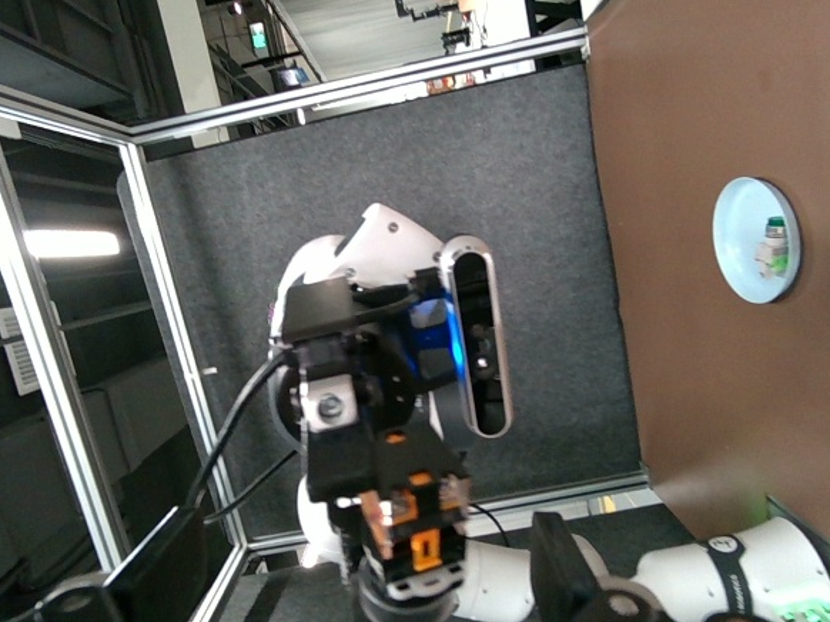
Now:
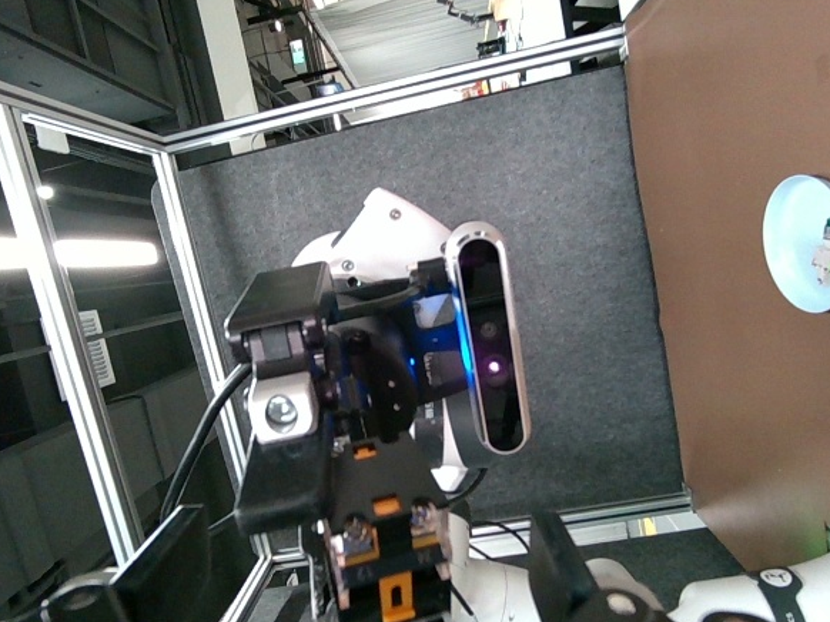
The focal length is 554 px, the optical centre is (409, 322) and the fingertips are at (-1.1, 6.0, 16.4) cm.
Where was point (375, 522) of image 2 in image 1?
[412, 490]
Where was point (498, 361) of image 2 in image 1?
[485, 357]
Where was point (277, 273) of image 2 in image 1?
[309, 286]
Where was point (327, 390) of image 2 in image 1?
[361, 387]
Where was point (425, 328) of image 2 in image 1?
[419, 328]
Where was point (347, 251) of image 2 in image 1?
[349, 260]
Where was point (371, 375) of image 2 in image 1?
[379, 372]
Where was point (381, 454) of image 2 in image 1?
[410, 438]
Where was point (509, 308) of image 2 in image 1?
[495, 311]
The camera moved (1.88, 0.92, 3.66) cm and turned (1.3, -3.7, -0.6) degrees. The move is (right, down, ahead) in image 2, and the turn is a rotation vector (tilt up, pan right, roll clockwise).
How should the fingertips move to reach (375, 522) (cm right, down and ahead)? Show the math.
Match in image 1: (412, 490)
Lens distortion: small
With the camera's turn undone = (412, 490) rotated by (-1.3, 3.7, 0.6) degrees = (446, 504)
Parallax in x = 446 - 375 = 71 px
Pixels from centre = 446 - 409 = 37 px
Depth = (focal length * move right - pixels from centre * move ahead) / parallax = (554 * 1.88 - 37 * 3.66) / 71 = (1041.52 - 135.42) / 71 = 906.1 / 71 = 12.8 cm
Right of the camera = (x - centre x) * depth / focal length = (375 - 409) * 12.8 / 554 = -0.8 cm
Down from the camera = (y - centre y) * depth / focal length = (522 - 322) * 12.8 / 554 = 4.6 cm
From the fingertips = (right, down, depth) - fingertips = (-0.8, 4.6, 12.8) - (-1.1, 6.0, 16.4) = (0.3, -1.4, -3.6) cm
Between the fingers? maybe
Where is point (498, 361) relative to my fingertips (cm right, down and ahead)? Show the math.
Match in image 1: (485, 357)
Lens distortion: small
With the camera's turn undone = (485, 357) rotated by (-1.3, 3.7, 0.6) degrees = (522, 371)
Parallax in x = 522 - 498 = 24 px
Pixels from centre = 522 - 409 = 113 px
Depth = (focal length * move right - pixels from centre * move ahead) / parallax = (554 * 1.88 - 113 * 3.66) / 24 = (1041.52 - 413.58) / 24 = 627.94 / 24 = 26.2 cm
Right of the camera = (x - centre x) * depth / focal length = (498 - 409) * 26.2 / 554 = 4.2 cm
Down from the camera = (y - centre y) * depth / focal length = (361 - 322) * 26.2 / 554 = 1.8 cm
From the fingertips = (right, down, depth) - fingertips = (4.2, 1.8, 26.2) - (-1.1, 6.0, 16.4) = (5.3, -4.2, 9.8) cm
Between the fingers? no
